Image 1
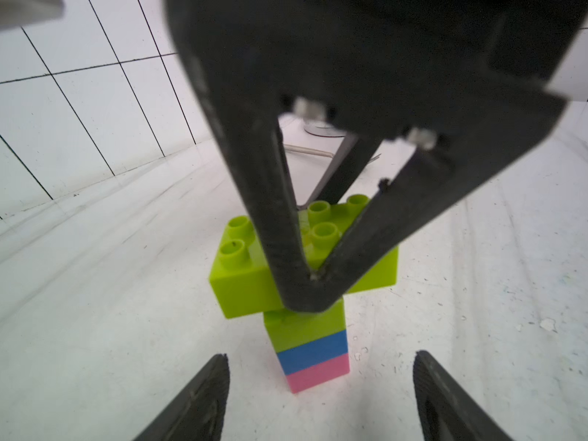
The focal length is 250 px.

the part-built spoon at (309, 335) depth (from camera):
0.098 meters
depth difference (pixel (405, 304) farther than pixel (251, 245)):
0.055 meters
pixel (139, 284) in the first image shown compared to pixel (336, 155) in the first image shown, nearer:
pixel (336, 155) in the first image shown
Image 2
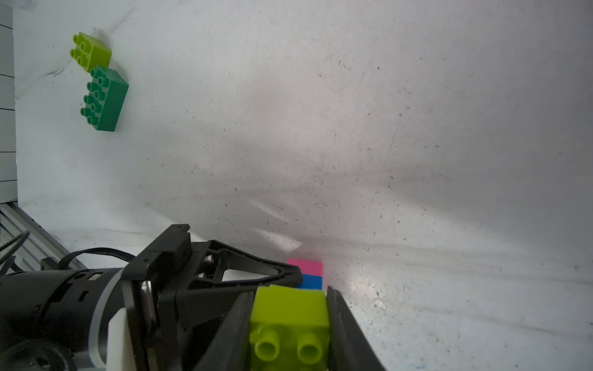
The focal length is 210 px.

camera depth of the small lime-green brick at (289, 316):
0.074 meters
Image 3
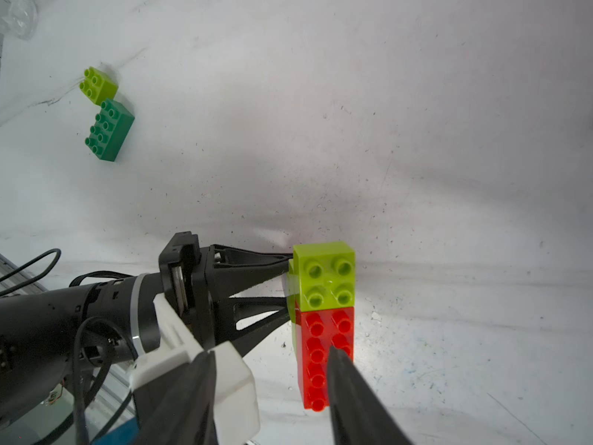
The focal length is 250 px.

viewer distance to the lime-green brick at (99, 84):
0.277 meters
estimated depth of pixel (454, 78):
0.211 meters
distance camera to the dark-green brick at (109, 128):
0.275 meters
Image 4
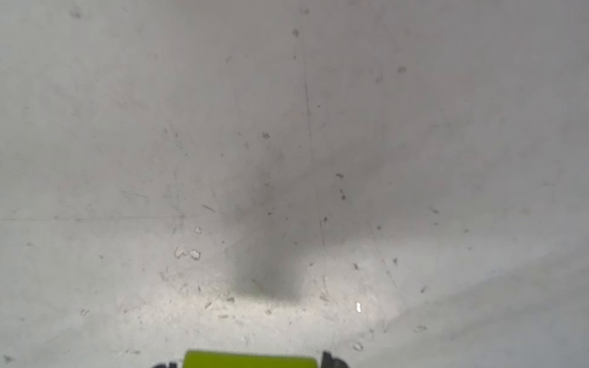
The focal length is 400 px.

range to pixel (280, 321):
0.140 meters
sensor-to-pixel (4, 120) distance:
0.119 meters
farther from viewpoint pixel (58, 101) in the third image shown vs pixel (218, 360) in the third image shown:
pixel (58, 101) in the third image shown
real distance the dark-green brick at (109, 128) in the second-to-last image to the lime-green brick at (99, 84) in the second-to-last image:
0.054 meters
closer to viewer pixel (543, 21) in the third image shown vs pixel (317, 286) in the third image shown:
pixel (317, 286) in the third image shown
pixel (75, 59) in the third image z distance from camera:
0.309 meters
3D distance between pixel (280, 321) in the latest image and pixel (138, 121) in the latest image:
0.077 meters
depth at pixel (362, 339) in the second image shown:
0.067 meters
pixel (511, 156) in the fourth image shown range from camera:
0.124 meters
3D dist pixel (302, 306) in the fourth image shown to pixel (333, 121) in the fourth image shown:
0.058 meters
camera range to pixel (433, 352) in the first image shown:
0.120 meters
